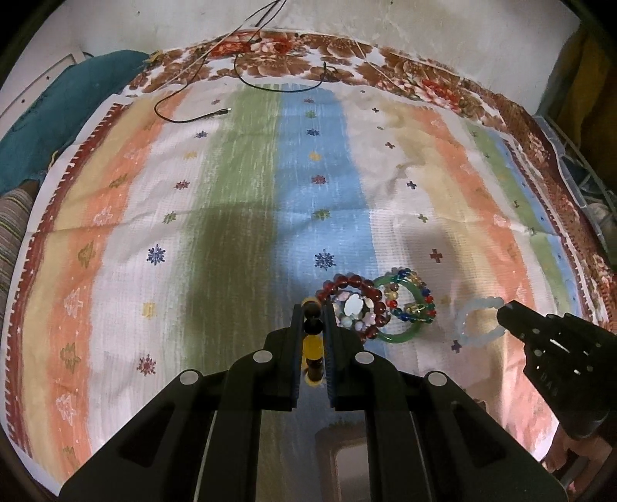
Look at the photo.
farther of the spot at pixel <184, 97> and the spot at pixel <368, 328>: the spot at pixel <184, 97>
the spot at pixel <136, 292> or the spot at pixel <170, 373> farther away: the spot at pixel <136, 292>
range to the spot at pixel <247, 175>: 296 millimeters
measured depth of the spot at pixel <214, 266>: 229 millimeters
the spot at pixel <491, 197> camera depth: 369 millimeters
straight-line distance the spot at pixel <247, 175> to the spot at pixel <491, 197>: 456 millimeters
